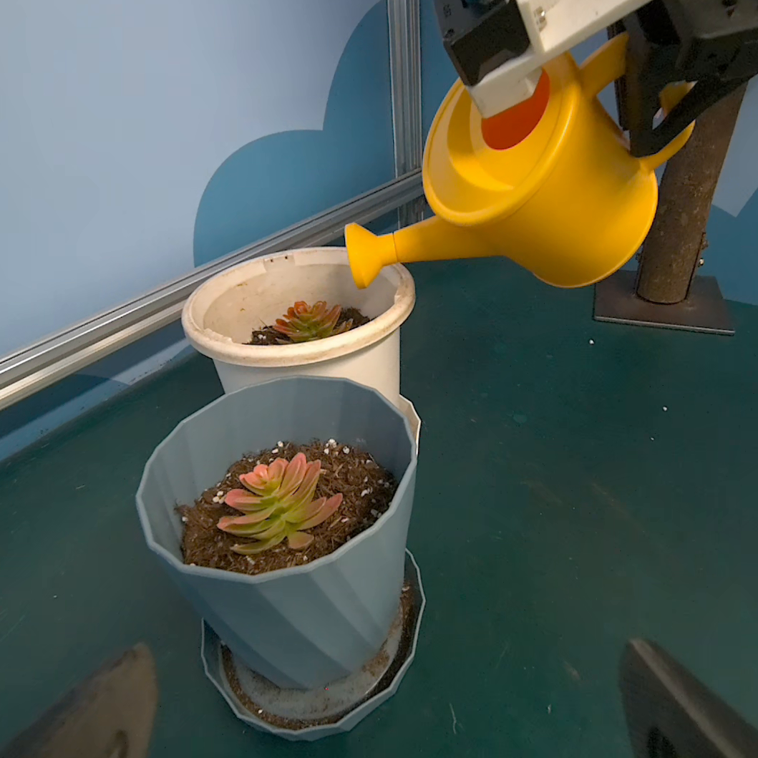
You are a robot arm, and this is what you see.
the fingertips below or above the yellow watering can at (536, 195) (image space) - Below.
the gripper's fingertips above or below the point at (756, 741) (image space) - Above.
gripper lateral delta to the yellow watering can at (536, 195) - Right 71 mm.
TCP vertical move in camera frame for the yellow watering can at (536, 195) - Up.
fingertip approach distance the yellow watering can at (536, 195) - 178 mm.
